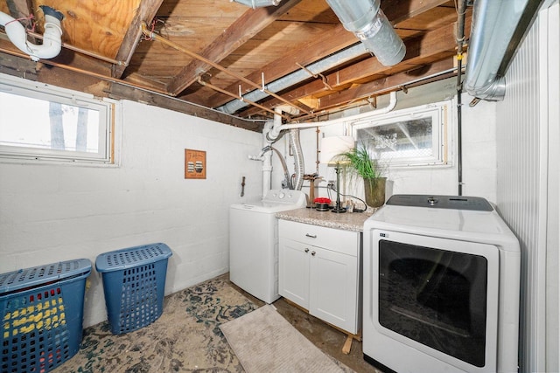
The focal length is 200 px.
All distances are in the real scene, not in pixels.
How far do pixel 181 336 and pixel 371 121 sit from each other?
8.65 ft

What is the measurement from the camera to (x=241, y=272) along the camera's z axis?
2.19 metres

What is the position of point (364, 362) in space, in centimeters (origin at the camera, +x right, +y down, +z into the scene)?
(58, 122, 136)

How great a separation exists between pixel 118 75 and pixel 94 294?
1.90 m

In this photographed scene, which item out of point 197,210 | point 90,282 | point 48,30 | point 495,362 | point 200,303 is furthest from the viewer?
point 197,210

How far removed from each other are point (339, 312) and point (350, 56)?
1903mm

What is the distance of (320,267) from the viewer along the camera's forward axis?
1605mm

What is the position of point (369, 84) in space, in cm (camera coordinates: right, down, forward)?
(89, -102, 196)

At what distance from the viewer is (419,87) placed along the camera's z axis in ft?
5.99

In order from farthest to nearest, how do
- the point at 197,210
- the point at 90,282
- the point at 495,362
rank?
the point at 197,210 > the point at 90,282 > the point at 495,362

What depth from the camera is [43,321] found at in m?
1.26

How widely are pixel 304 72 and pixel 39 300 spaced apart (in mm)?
2444

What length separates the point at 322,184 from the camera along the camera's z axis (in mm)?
2494

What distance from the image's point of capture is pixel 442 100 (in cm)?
172

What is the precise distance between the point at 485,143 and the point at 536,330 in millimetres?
1349

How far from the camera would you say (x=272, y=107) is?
2498 millimetres

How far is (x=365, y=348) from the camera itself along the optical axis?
132cm

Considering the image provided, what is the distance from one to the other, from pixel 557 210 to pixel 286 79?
1755 mm

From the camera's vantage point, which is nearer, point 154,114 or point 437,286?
point 437,286

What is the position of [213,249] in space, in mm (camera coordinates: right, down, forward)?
(-845, 795, 2479)

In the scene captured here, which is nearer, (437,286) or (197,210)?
(437,286)

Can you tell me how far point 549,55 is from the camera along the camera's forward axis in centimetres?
71
